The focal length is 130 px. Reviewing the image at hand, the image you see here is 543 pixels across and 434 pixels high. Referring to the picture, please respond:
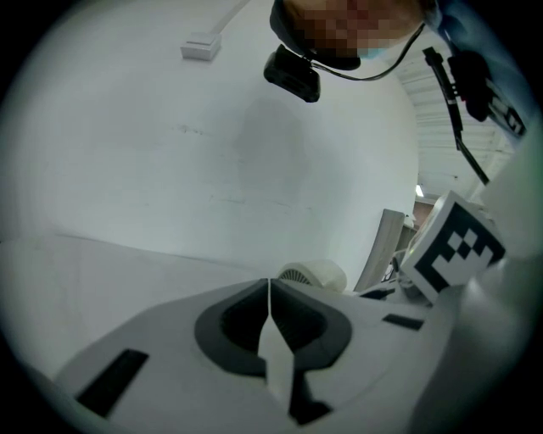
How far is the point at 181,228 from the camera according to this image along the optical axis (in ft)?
0.906

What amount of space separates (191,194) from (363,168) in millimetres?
627

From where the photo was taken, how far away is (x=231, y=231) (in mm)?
326

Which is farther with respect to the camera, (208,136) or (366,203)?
(366,203)

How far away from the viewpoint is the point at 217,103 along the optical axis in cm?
22.9

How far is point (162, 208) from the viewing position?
0.809 ft

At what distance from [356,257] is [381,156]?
0.541 metres

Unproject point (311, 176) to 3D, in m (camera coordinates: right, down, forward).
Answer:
(0.122, -0.126, 0.371)

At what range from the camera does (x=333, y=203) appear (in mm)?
431

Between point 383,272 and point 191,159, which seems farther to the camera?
point 383,272

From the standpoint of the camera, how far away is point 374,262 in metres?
0.572

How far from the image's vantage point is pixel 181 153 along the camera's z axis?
235 mm

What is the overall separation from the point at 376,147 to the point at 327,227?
479 mm

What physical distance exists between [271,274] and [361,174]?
0.534 metres

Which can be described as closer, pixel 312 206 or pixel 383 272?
pixel 312 206

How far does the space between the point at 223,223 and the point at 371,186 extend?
2.101 feet

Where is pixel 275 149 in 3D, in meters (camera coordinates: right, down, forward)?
(0.009, -0.179, 0.311)

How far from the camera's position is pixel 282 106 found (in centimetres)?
28.4

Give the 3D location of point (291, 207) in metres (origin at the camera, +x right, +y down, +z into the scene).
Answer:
(0.058, -0.031, 0.372)

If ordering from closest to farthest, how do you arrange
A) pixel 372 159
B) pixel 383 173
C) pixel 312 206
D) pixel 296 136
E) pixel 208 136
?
pixel 208 136, pixel 296 136, pixel 312 206, pixel 372 159, pixel 383 173

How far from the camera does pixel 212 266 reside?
32.8 centimetres

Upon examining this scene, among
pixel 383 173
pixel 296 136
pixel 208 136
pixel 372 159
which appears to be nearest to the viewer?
pixel 208 136

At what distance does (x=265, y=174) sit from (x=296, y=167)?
9.4 centimetres
